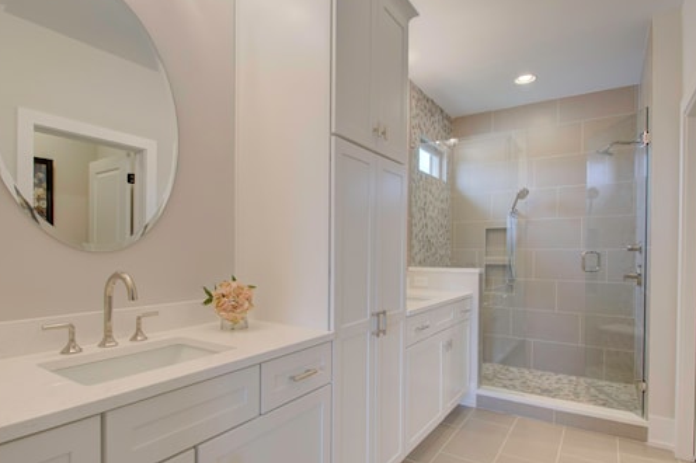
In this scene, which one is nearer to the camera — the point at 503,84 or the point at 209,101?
the point at 209,101

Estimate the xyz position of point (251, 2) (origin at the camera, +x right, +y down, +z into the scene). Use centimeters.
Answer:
(-43, -101, 175)

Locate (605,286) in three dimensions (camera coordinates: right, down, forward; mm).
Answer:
(2189, 485, 3281)

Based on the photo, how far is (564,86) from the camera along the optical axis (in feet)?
11.5

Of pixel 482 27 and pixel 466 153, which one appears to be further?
pixel 466 153

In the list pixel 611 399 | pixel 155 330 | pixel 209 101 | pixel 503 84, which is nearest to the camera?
pixel 155 330

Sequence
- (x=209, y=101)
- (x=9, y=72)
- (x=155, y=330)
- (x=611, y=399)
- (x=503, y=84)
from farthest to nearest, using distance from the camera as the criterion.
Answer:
(x=503, y=84) > (x=611, y=399) > (x=209, y=101) > (x=155, y=330) > (x=9, y=72)

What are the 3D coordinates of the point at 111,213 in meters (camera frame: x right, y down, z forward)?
(-0.84, -0.06, 1.33)

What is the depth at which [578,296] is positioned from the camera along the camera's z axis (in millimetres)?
3571

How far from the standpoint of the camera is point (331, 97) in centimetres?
150

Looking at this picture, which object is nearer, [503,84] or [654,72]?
[654,72]

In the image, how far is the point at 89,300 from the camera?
1246mm

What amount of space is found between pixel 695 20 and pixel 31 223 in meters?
3.11

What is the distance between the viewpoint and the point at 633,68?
3.21 metres

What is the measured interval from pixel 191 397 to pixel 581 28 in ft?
10.3

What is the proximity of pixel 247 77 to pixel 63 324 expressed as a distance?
1.23 meters

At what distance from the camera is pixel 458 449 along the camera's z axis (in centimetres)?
228

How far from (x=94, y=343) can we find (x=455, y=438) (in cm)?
220

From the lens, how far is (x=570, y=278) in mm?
3619

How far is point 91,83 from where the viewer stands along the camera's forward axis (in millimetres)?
1327

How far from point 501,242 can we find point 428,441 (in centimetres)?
206

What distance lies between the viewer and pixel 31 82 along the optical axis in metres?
1.18

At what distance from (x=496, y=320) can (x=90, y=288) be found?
3.07 metres
